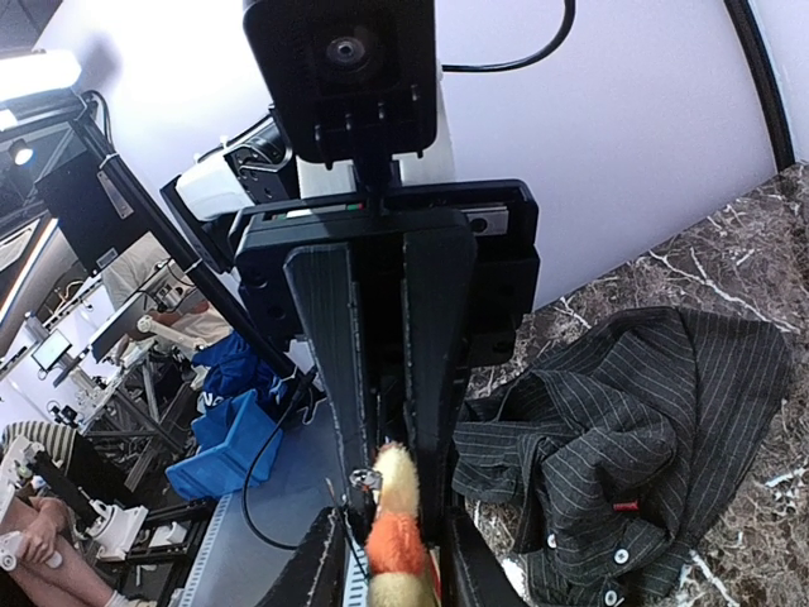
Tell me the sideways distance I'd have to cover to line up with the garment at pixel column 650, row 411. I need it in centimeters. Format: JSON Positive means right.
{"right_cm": 22.5}
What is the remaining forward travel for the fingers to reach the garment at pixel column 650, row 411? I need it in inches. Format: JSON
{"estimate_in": 7.6}
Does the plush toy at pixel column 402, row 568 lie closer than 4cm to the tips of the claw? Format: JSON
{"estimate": true}
